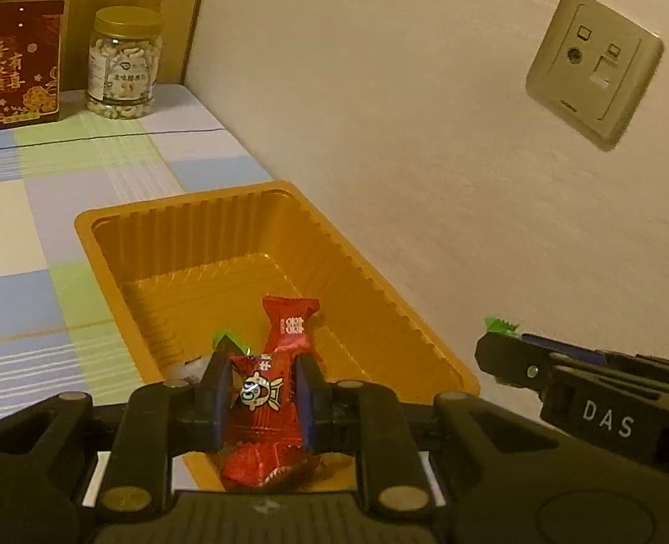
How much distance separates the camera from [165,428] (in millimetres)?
80

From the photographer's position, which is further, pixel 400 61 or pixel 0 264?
pixel 400 61

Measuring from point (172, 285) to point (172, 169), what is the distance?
0.187 m

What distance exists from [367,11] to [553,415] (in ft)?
1.312

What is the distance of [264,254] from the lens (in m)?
0.461

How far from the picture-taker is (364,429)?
86mm

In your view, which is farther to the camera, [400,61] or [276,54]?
[276,54]

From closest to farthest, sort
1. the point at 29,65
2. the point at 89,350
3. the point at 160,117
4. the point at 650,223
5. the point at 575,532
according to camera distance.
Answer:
1. the point at 575,532
2. the point at 650,223
3. the point at 89,350
4. the point at 29,65
5. the point at 160,117

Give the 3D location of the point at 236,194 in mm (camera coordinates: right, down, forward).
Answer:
(-86, -69, 411)

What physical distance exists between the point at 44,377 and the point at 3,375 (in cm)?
3.2

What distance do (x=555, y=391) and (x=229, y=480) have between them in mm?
188

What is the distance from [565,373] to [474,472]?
96 mm

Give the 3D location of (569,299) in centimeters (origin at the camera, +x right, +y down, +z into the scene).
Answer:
(18.3, 2.2, 33.4)

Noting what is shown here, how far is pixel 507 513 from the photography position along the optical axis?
5.8 cm

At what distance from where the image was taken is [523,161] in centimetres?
34.0

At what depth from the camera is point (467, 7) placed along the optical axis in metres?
0.335

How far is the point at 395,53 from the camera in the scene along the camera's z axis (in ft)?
1.319

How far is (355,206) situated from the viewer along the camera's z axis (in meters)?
0.486

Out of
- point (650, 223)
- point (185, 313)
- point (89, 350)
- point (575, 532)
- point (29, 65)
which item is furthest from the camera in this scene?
point (29, 65)

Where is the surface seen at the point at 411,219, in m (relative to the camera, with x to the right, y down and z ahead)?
(0.072, -0.048, 0.435)

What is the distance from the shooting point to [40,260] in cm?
35.8

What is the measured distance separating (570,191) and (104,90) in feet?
1.789

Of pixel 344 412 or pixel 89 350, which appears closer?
pixel 344 412
